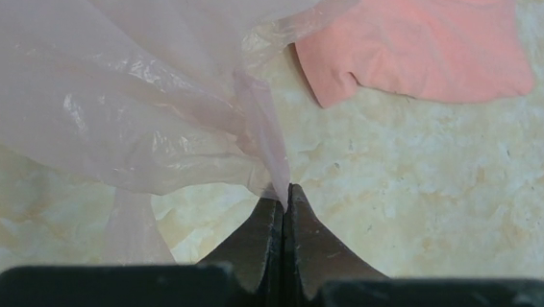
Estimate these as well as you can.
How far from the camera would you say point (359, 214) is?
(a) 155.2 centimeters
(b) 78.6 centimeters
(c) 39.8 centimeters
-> (c) 39.8 centimeters
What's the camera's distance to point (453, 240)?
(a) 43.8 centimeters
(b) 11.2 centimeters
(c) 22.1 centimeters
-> (a) 43.8 centimeters
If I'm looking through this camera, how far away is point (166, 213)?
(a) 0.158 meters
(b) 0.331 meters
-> (b) 0.331 meters
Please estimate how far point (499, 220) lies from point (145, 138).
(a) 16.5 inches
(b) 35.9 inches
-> (a) 16.5 inches
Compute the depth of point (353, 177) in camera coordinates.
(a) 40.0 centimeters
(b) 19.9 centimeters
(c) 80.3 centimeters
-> (a) 40.0 centimeters
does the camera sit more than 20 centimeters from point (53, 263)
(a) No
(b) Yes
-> (b) Yes
